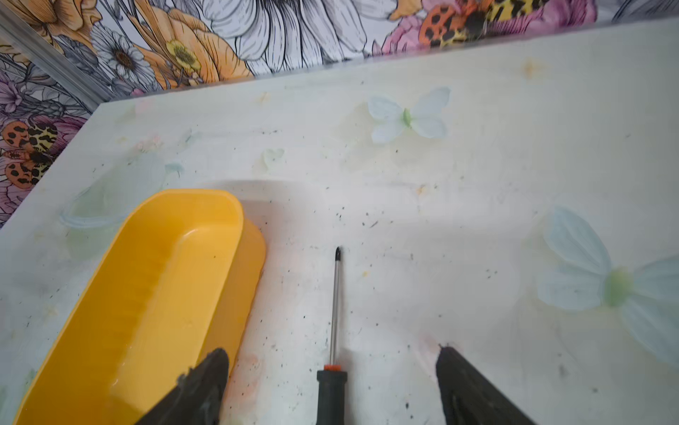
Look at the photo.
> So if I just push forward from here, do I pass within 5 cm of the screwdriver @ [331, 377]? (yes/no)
no
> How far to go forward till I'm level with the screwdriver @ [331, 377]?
around 5.5 cm
